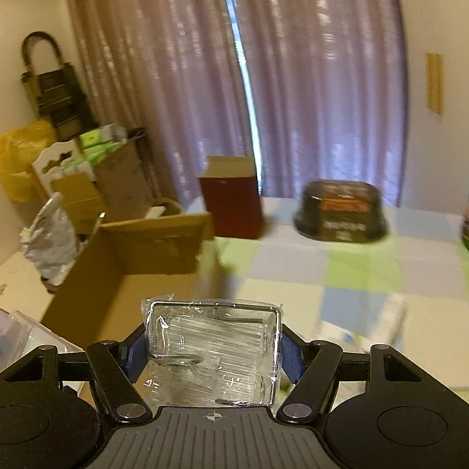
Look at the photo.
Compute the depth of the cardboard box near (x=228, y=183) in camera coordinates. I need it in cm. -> roughly 51.3 centimetres
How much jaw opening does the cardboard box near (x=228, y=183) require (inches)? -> roughly 4.3 inches
